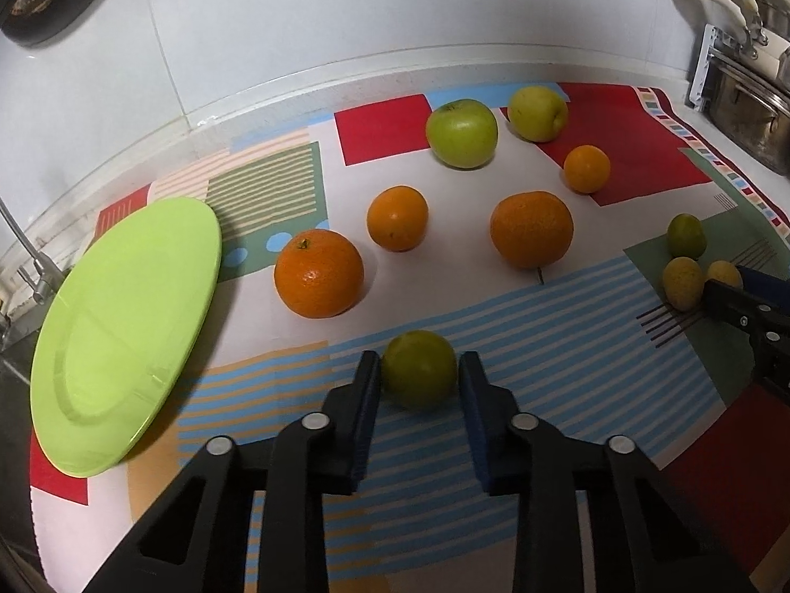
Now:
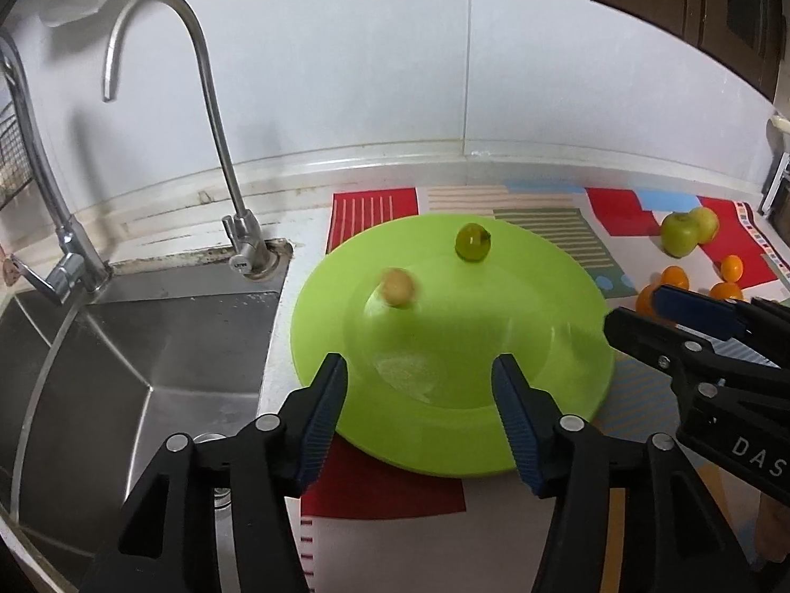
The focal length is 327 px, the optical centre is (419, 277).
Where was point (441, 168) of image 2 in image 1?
[171, 153]
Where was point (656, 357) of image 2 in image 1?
on the gripper
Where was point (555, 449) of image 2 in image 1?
on the gripper
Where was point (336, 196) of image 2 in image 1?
[101, 213]
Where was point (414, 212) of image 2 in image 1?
[141, 209]
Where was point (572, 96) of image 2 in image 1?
[289, 14]
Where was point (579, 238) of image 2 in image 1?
[290, 182]
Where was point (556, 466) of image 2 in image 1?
on the gripper
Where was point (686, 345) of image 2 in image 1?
on the gripper
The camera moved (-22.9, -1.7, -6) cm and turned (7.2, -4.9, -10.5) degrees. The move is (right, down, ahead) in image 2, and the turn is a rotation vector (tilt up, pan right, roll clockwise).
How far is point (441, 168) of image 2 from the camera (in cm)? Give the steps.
Same point in image 1: (171, 153)
Lens distortion: too large to triangulate
Estimated depth ≈ 33.8 cm
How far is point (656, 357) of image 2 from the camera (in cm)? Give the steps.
Same point in image 1: it moves with the camera, so can't triangulate
Estimated depth ≈ 9.9 cm
